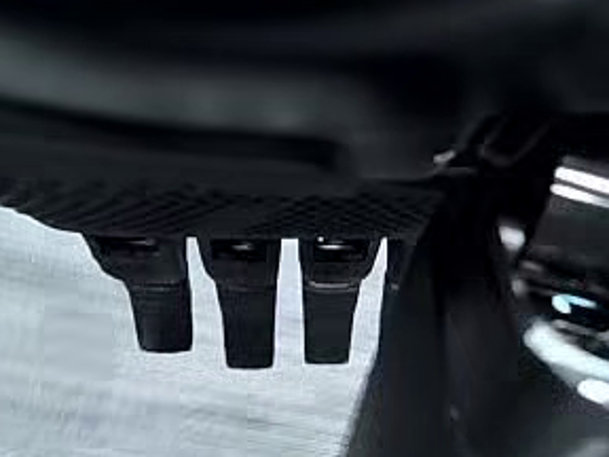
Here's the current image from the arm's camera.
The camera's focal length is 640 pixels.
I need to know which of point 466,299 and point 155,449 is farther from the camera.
point 155,449

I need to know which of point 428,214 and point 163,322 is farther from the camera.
point 163,322

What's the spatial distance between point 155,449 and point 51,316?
about 145 millimeters

